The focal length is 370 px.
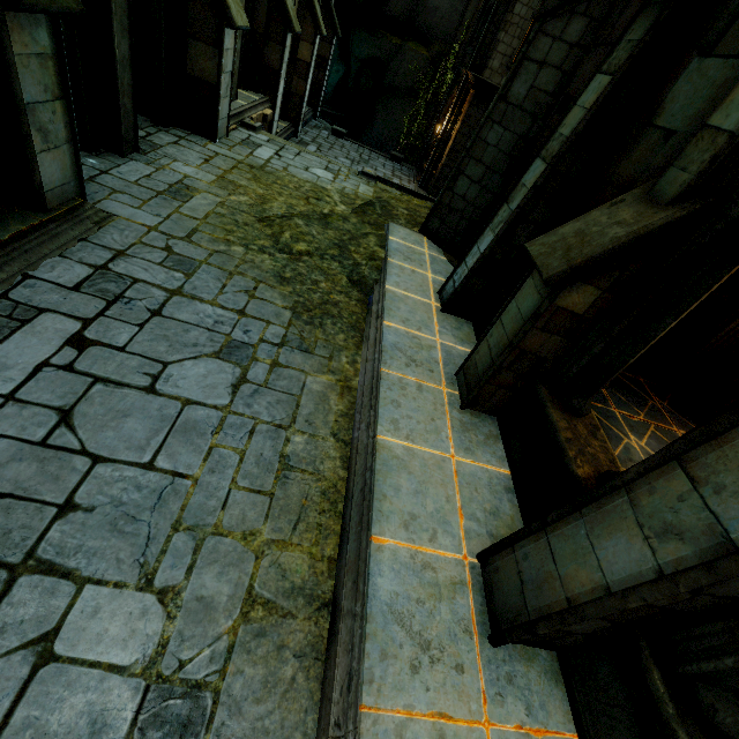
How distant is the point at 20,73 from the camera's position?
395cm

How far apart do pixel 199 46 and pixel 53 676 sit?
11007 mm

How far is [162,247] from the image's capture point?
5.61m

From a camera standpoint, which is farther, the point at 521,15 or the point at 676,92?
the point at 521,15

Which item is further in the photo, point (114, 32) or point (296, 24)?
point (296, 24)

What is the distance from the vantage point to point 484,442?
4613 mm

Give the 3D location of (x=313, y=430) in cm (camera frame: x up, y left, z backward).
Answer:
(-69, 64, -421)

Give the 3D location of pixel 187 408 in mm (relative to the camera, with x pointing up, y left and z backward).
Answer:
(-403, 1894, -3848)

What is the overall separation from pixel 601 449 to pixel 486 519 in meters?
1.39

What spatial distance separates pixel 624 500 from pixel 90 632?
364cm

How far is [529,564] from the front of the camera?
116 inches

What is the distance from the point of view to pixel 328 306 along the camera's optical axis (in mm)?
6043

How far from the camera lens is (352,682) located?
2596 millimetres

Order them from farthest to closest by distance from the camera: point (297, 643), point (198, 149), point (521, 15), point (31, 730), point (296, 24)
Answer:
point (521, 15) → point (296, 24) → point (198, 149) → point (297, 643) → point (31, 730)

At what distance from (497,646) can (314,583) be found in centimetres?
153

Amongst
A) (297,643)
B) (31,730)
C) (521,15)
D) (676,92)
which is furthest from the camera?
(521,15)

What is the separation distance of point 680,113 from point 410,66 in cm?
2802

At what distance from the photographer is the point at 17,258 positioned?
4352 mm

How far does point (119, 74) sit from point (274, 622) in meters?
8.67

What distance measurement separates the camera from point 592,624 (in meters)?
2.60

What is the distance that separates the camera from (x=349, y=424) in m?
4.45

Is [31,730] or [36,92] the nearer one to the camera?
[31,730]

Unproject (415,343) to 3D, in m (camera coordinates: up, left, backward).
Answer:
(0.40, -0.70, -5.63)
